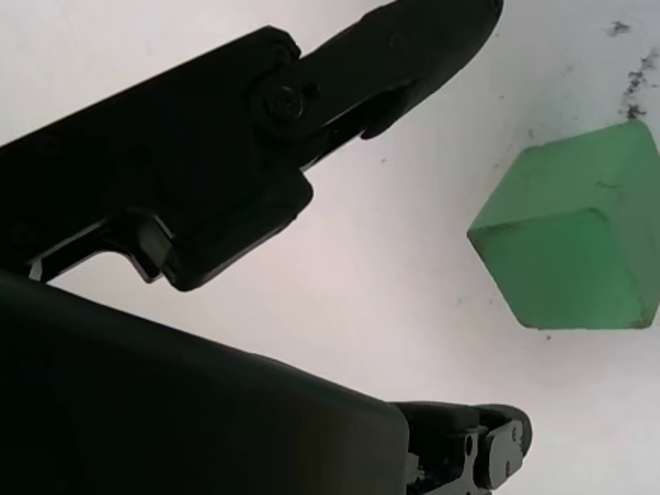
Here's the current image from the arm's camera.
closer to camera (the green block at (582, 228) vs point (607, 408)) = the green block at (582, 228)
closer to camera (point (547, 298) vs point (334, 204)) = point (547, 298)
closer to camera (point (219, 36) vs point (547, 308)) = point (547, 308)
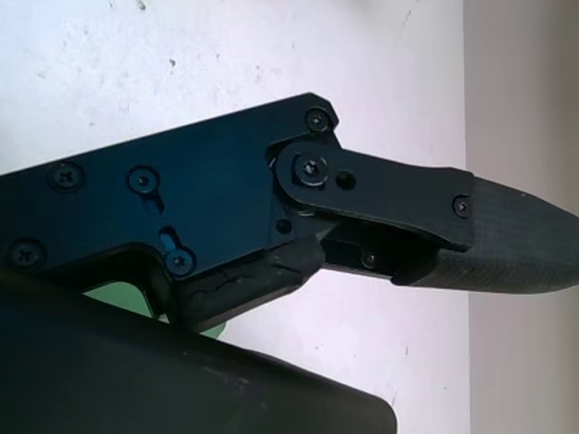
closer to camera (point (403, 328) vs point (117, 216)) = point (117, 216)
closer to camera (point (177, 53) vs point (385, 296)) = point (177, 53)
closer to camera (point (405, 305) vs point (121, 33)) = point (121, 33)
